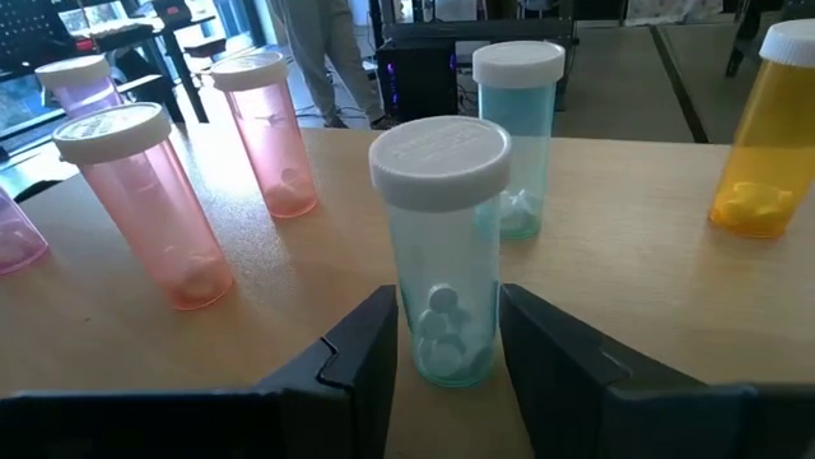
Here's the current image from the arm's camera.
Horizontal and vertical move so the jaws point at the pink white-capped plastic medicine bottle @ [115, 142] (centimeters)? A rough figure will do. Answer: 8cm left / 4cm up
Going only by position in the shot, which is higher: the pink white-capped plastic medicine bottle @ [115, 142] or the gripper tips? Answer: the pink white-capped plastic medicine bottle @ [115, 142]
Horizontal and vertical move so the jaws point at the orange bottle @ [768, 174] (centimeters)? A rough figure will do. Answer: 10cm right / 3cm up
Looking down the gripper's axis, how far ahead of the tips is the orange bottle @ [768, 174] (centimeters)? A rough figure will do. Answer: 3cm
